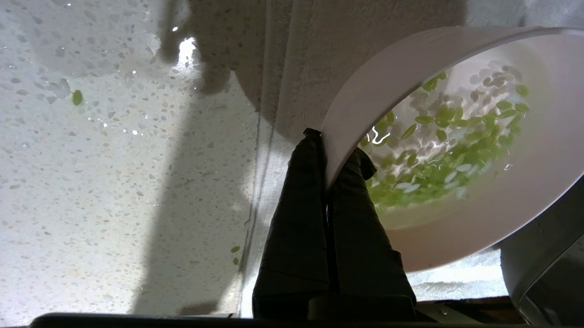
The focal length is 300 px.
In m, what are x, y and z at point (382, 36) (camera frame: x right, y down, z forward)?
(0.052, -0.076, 0.169)

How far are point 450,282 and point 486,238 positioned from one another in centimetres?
22.0

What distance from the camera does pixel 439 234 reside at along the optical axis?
0.169 meters

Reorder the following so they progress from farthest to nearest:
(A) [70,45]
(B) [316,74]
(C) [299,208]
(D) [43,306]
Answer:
1. (D) [43,306]
2. (B) [316,74]
3. (A) [70,45]
4. (C) [299,208]

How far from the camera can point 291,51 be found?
16.4cm

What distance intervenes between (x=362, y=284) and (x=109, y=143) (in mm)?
165

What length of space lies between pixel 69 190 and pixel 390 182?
195mm

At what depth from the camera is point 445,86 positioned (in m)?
0.142

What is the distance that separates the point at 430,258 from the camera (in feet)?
0.543

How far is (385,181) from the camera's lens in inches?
6.49

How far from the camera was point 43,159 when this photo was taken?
0.552 ft

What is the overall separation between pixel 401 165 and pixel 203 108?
11.7 centimetres

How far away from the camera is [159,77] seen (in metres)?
0.157

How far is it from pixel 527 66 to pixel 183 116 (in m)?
0.171

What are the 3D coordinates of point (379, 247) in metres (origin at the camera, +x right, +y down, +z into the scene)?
(0.024, 0.021, 0.080)

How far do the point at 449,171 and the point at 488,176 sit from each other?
21 millimetres

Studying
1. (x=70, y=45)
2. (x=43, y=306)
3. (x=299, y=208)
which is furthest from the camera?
(x=43, y=306)

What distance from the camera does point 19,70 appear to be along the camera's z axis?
0.459ft

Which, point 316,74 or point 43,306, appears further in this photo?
point 43,306

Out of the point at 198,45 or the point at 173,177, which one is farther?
the point at 173,177

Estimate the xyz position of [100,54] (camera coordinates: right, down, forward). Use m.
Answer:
(-0.094, -0.056, 0.144)

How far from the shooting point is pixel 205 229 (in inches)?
9.18

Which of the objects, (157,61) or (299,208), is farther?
(157,61)
